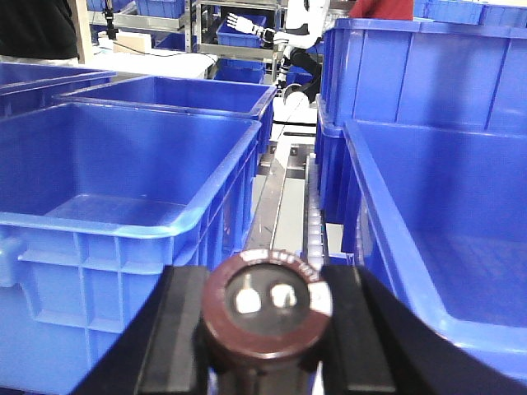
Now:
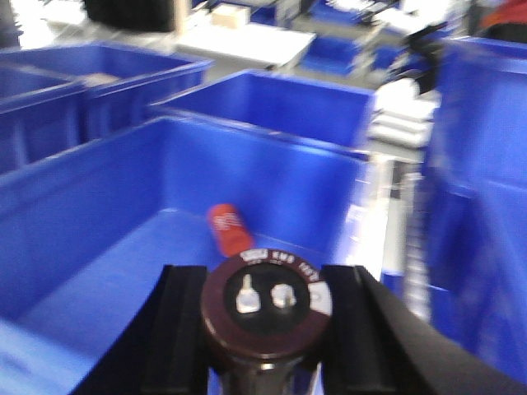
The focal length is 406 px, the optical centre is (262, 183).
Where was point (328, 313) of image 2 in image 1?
on the gripper
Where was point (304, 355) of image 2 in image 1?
on the gripper
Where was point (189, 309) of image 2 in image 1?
on the gripper
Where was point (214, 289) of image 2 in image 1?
on the gripper
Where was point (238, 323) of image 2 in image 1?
on the gripper
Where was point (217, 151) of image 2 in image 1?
[126, 131]
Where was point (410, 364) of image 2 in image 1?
on the gripper
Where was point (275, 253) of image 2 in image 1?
on the gripper
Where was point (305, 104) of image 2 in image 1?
[210, 102]
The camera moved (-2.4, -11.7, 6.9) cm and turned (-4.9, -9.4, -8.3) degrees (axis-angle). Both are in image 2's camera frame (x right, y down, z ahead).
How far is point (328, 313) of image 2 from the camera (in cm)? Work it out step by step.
Match in image 1: it moves with the camera, so can't triangulate
Depth by eye ~ 8.5 cm
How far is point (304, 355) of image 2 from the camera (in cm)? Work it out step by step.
Match in image 1: it moves with the camera, so can't triangulate
Depth by eye ~ 8.1 cm
